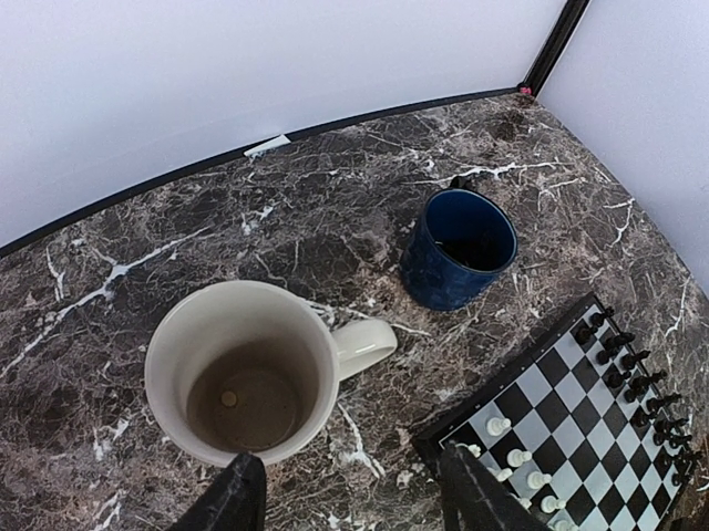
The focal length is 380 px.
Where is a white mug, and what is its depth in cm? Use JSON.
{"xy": [247, 367], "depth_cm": 28.5}
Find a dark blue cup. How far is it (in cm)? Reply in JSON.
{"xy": [461, 248], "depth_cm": 37.1}
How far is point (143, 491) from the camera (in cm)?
23.2
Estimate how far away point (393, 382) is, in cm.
31.5
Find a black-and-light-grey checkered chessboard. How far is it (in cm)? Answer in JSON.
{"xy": [612, 478], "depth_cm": 27.0}
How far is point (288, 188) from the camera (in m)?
0.41
